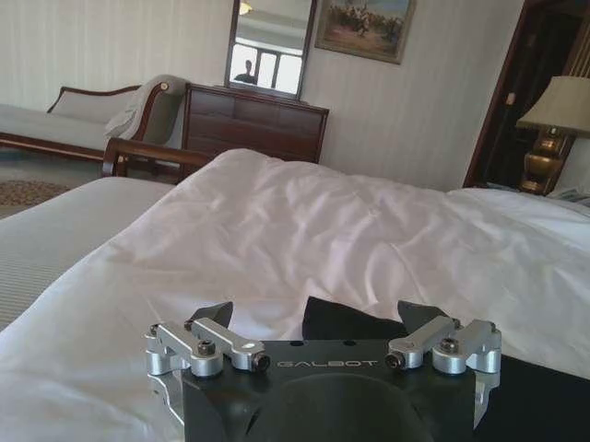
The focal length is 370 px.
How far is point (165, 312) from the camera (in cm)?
35.5
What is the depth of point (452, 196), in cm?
151.4
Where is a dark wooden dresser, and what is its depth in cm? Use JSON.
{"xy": [224, 119], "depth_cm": 293.2}
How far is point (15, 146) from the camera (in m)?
2.705
